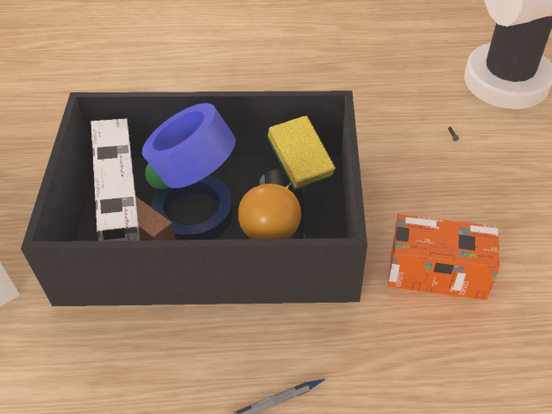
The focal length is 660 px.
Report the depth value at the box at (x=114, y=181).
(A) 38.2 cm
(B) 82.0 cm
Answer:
B
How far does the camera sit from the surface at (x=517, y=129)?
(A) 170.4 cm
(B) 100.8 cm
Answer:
B
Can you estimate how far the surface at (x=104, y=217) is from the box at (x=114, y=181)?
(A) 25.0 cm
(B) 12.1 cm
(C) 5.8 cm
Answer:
C
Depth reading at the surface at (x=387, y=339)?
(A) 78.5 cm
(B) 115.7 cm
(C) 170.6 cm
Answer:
A
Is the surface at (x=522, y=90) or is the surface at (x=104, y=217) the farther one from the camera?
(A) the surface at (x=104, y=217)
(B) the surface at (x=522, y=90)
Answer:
B
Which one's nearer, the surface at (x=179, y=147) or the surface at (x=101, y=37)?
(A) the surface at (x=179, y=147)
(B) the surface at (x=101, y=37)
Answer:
A
